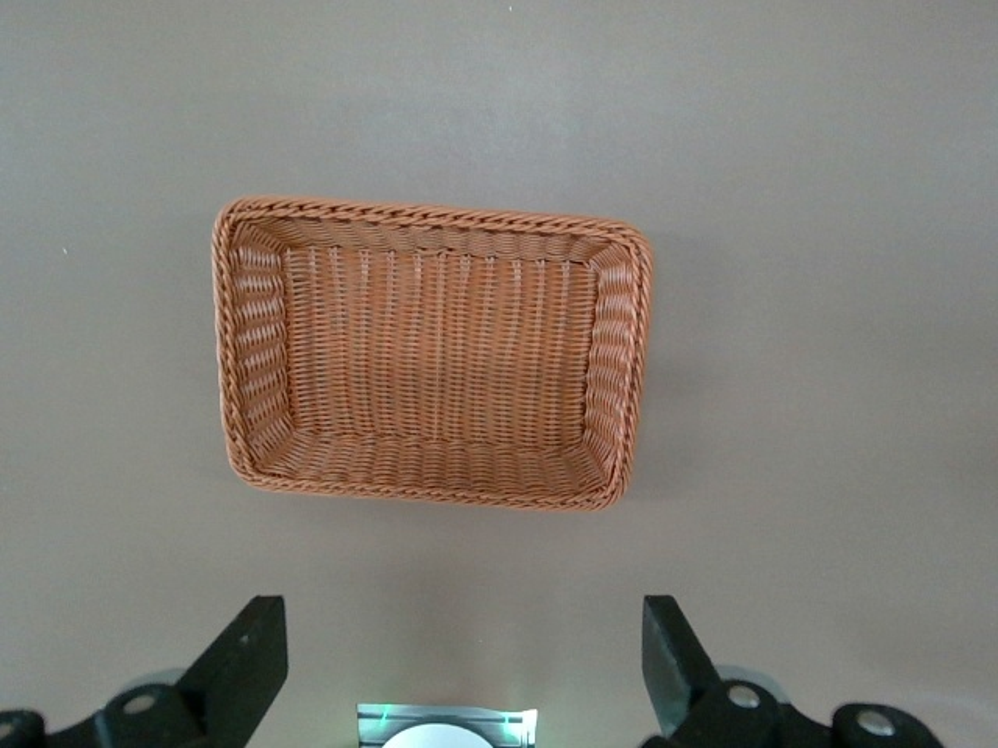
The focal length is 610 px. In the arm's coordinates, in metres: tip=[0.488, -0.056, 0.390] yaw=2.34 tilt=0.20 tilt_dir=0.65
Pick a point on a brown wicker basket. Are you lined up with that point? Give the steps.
Brown wicker basket: at (417, 351)
Where the gripper would land: (501, 327)
Gap right in the image ≈ -0.077 m
Gap up in the image ≈ -0.021 m
Image right, in the arm's axes = (cos(yaw), sin(yaw)) = (cos(2.34), sin(2.34)) = (-0.696, 0.718)
Image up, in the arm's axes = (-sin(yaw), cos(yaw)) = (-0.718, -0.696)
Move = gap right × image right + gap up × image up = -0.077 × (-0.696, 0.718) + (-0.021) × (-0.718, -0.696) = (0.069, -0.041) m
New position = tip + move = (0.488, -0.056) + (0.069, -0.041) = (0.557, -0.097) m
Distance to move = √(0.069² + (-0.041)²) = 0.080 m
Lined up (within 0.02 m)? 0.080 ≥ 0.02, so no
